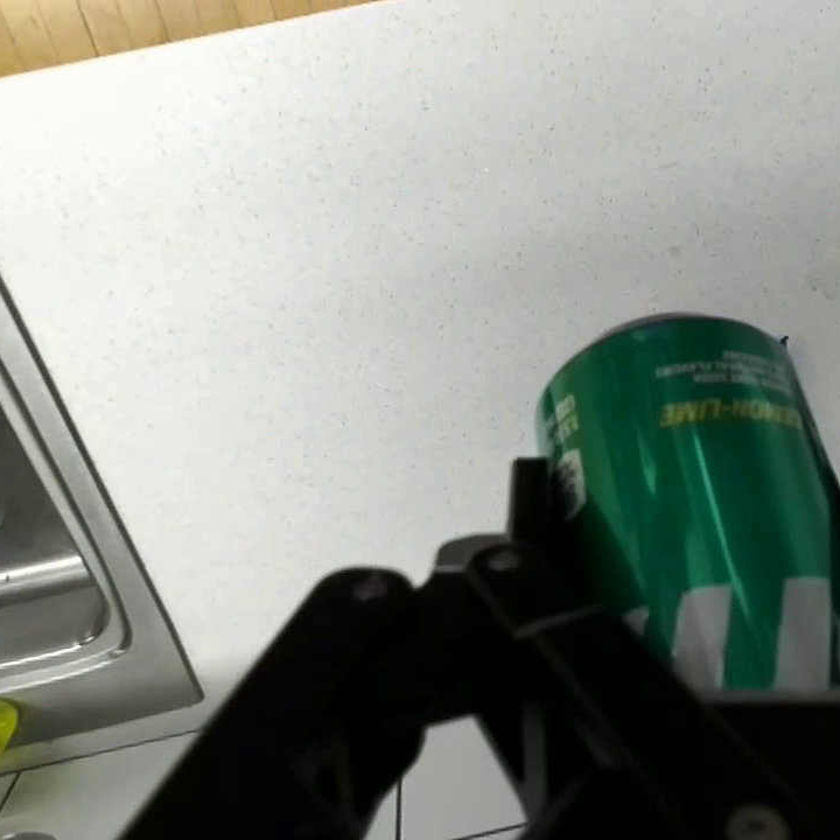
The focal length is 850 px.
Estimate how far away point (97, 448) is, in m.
0.740
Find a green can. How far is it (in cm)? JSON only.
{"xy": [694, 480], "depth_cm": 14.1}
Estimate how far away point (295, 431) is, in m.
0.757
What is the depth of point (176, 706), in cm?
86.8
